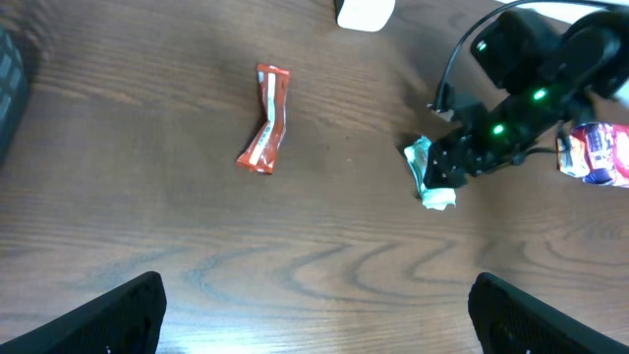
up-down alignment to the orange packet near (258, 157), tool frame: Down 9 cm.
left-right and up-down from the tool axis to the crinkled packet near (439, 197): Right 19 cm and down 17 cm.
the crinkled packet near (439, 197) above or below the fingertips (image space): Above.
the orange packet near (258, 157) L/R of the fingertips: Left.
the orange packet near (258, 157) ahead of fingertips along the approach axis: 33 cm.
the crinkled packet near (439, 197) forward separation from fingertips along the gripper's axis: 36 cm.
